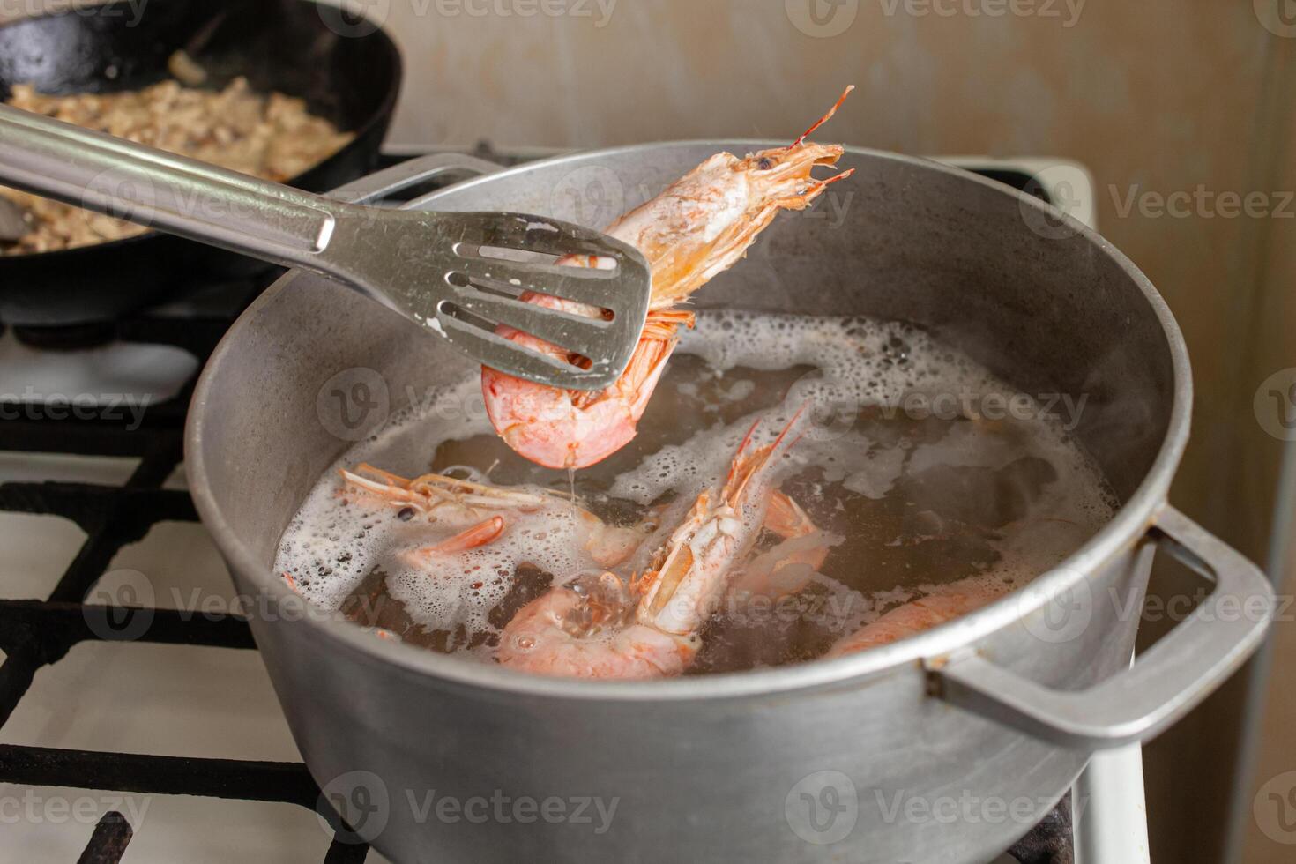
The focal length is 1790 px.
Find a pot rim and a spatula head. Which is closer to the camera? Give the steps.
Pot rim: at (783, 675), depth ≈ 45.5 cm
Spatula head: at (535, 270), depth ≈ 59.0 cm
Comparison: 45.5 < 59.0
Closer: pot rim
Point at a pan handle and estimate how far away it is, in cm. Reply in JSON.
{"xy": [1151, 671], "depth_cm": 47.2}
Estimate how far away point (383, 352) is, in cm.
71.8
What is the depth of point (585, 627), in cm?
60.5
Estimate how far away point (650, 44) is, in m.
0.875
